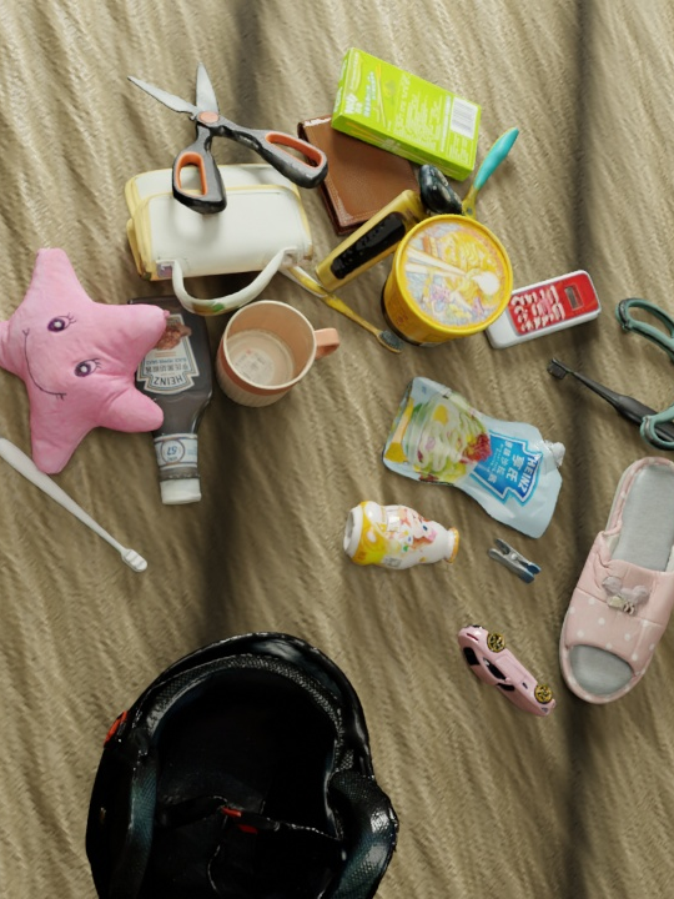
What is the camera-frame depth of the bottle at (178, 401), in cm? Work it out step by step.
Edge pixels: (169, 297), (181, 504)
Physical size parallel to the image plane ≈ 19.6 cm
Size in pixels = sqrt((181 - 169)^2 + (504 - 297)^2) = 207 px
Focal length ≈ 1150 px
Distance from the camera = focal length * physical size / size in pixels = 1150 * 19.6 / 207 = 108.9 cm
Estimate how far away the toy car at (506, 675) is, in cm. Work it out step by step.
Edge pixels: (462, 627), (545, 715)
Physical size parallel to the image plane ≈ 12.1 cm
Size in pixels = sqrt((545 - 462)^2 + (715 - 627)^2) = 121 px
Distance from the camera = focal length * physical size / size in pixels = 1150 * 12.1 / 121 = 115.0 cm
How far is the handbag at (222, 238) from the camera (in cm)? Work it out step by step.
Edge pixels: (128, 239), (311, 239)
Physical size parallel to the image plane ≈ 17.1 cm
Size in pixels = 311 - 128 = 183 px
Distance from the camera = focal length * physical size / size in pixels = 1150 * 17.1 / 183 = 107.5 cm
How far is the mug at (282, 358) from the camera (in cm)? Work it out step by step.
Edge pixels: (222, 389), (303, 314)
Physical size parallel to the image plane ≈ 10.5 cm
Size in pixels = sqrt((303 - 222)^2 + (389 - 314)^2) = 110 px
Distance from the camera = focal length * physical size / size in pixels = 1150 * 10.5 / 110 = 109.8 cm
